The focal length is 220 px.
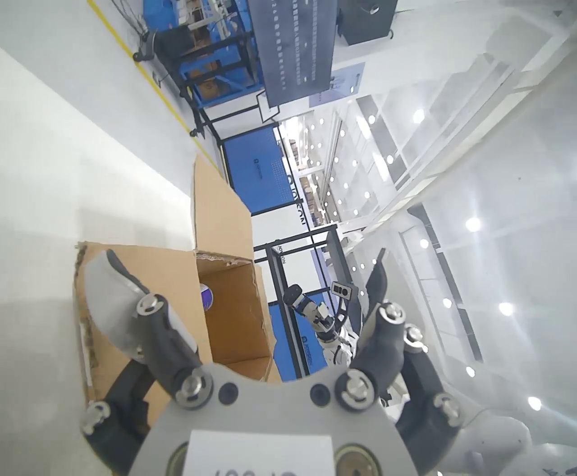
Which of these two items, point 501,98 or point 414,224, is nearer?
point 501,98

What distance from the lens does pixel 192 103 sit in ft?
8.502

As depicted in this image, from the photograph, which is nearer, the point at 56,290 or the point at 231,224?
the point at 56,290

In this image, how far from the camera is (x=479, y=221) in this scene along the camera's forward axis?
395.4 centimetres

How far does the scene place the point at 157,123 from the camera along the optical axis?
6.050 feet

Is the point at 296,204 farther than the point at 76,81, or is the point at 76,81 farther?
the point at 296,204

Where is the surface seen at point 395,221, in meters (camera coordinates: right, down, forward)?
(3.081, -0.533, 5.513)

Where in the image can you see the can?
(206, 298)

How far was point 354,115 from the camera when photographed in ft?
15.598

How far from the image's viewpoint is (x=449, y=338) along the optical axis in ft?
15.063

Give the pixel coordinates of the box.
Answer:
(234,315)

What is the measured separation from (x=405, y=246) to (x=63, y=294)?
608.8cm

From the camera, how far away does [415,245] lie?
5140 millimetres

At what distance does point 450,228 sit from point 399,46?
11.761ft

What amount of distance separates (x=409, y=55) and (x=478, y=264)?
396.6 centimetres

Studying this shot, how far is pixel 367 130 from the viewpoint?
189.82 inches

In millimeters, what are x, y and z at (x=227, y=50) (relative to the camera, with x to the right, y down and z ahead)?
(-520, -2048, 2204)

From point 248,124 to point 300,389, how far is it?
3.983 meters

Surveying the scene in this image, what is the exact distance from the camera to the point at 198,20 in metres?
2.013
